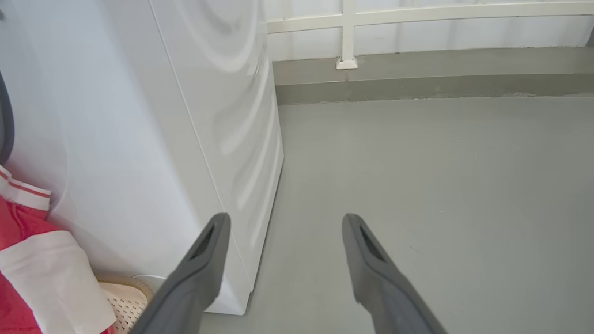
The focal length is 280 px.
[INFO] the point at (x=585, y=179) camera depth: 59.2 cm.
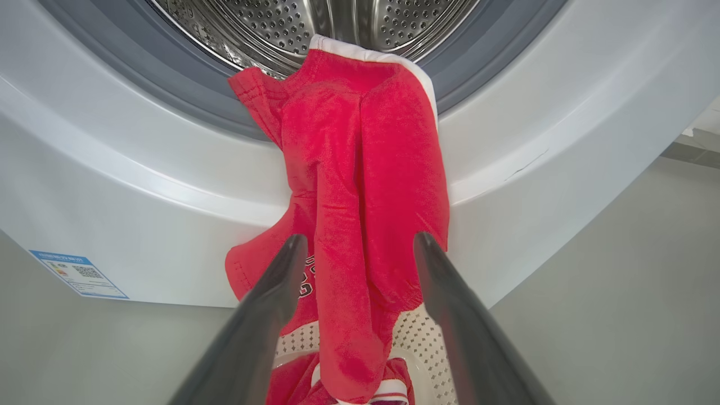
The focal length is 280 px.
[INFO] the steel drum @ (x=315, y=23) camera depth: 43.0 cm.
